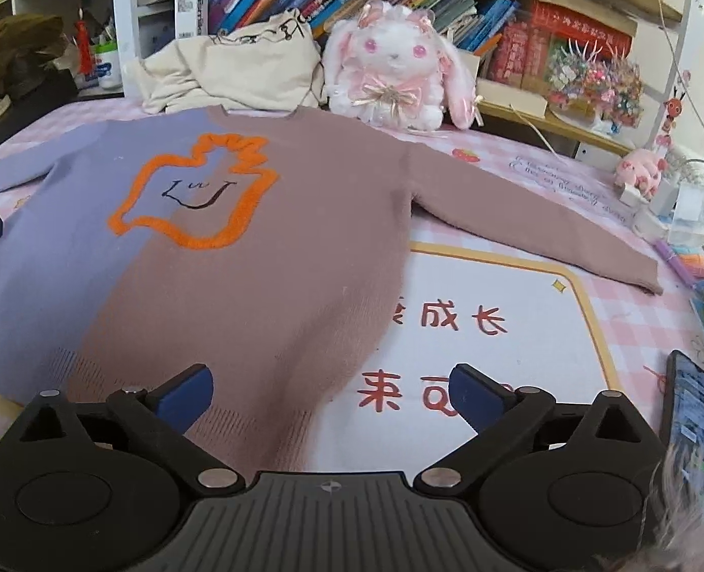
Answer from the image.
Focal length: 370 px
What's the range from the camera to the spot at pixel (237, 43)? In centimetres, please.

49.6 cm

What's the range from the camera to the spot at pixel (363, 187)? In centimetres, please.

33.9 cm

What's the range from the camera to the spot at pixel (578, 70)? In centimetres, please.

47.0 cm

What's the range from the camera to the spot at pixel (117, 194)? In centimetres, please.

30.2 cm

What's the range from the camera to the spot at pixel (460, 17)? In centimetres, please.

48.1 cm

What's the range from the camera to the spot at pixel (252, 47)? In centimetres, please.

48.9 cm

